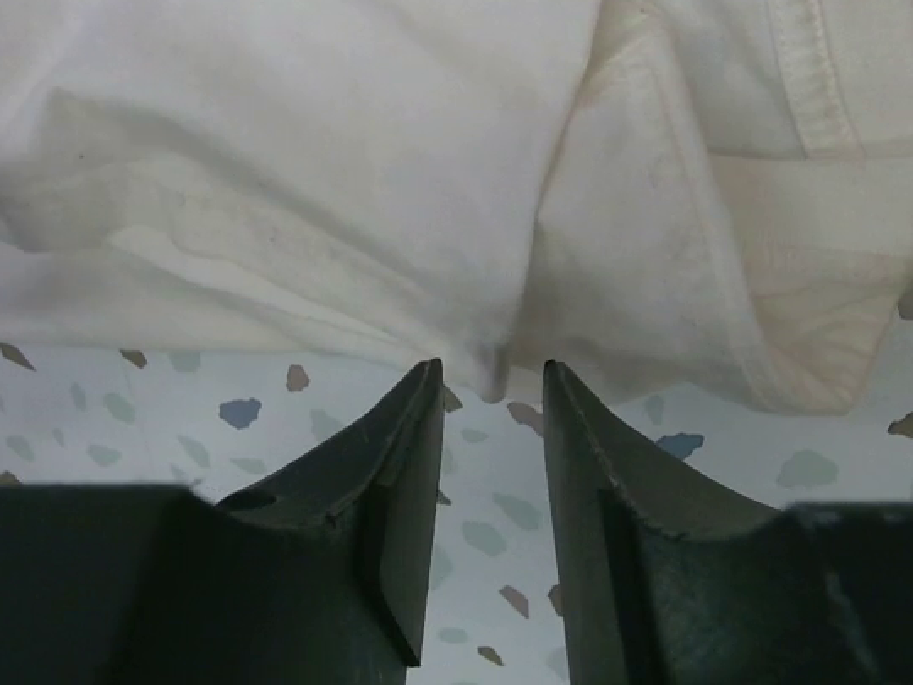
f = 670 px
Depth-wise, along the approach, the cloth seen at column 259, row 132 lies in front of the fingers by 59 mm.
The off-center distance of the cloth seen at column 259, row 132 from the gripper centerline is 60 mm left.
